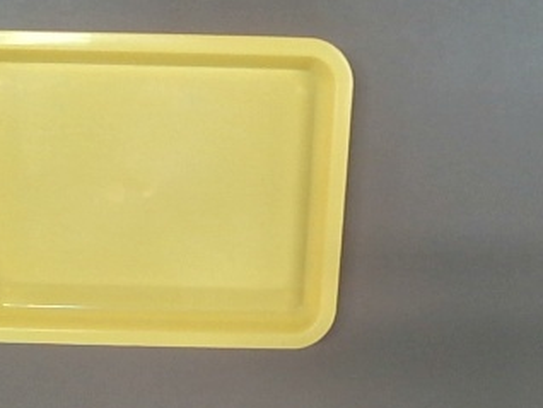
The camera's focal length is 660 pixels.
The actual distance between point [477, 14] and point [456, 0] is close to 2.1 cm.
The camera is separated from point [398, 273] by 61.4 cm.
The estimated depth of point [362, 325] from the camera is 61.9 cm.
